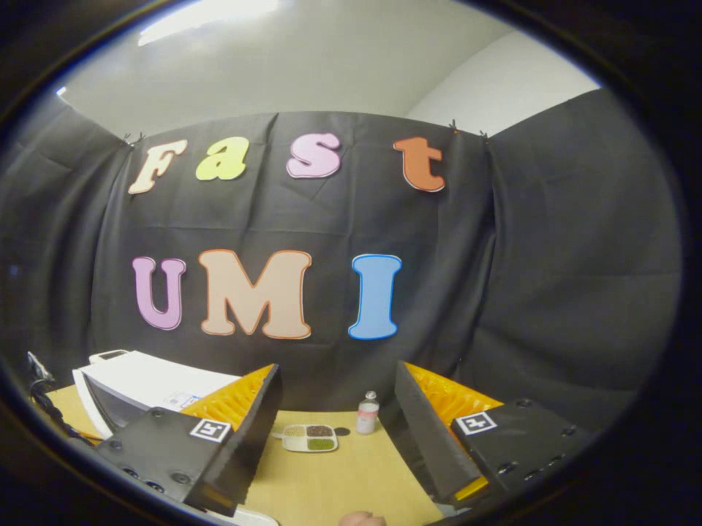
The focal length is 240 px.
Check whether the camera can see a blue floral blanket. No
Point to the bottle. [367, 413]
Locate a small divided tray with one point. [306, 437]
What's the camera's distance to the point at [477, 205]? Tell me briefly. The estimated depth of the point at [477, 205] from the camera is 30.3 in.
